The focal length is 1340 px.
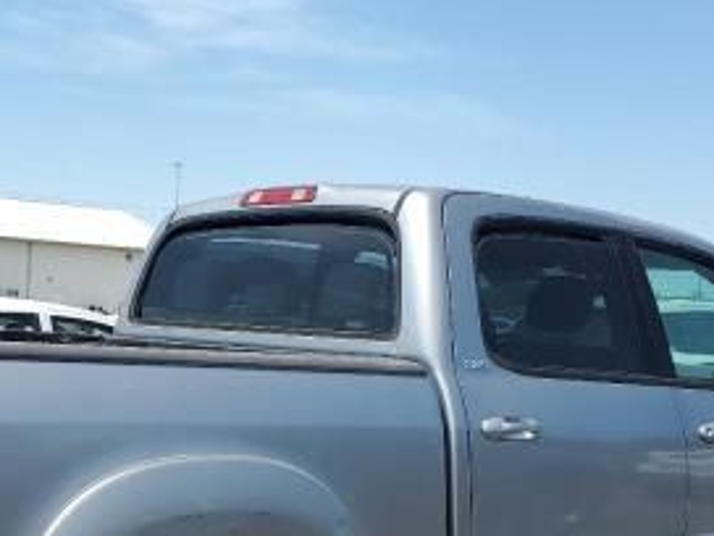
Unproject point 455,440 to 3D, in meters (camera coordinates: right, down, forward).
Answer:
(0.28, 0.50, 3.88)

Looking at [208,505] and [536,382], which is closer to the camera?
[208,505]

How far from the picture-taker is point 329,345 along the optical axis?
171 inches

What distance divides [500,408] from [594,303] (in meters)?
0.78

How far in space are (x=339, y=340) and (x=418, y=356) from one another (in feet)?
1.29

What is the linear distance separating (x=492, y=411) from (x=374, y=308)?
562 millimetres

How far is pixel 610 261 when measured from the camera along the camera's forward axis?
15.8ft

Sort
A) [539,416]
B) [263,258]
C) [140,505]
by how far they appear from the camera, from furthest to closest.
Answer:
1. [263,258]
2. [539,416]
3. [140,505]

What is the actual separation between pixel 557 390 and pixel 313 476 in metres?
1.06

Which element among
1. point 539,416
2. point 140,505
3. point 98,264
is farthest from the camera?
point 98,264

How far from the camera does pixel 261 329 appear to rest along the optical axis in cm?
472

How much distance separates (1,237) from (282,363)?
6482 cm

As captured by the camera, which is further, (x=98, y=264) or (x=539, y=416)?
(x=98, y=264)

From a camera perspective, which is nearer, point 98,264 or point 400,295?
point 400,295

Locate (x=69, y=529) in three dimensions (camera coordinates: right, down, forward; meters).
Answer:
(-0.65, 0.59, 2.97)

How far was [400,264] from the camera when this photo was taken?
4271mm

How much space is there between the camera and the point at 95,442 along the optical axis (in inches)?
122

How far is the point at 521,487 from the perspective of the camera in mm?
4031

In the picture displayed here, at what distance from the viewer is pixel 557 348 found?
443 cm

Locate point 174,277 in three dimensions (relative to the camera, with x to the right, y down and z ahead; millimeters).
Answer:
(-721, 36, 5276)

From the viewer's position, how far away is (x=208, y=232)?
17.2ft

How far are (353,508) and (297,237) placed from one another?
1.42 m

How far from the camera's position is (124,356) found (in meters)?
3.26
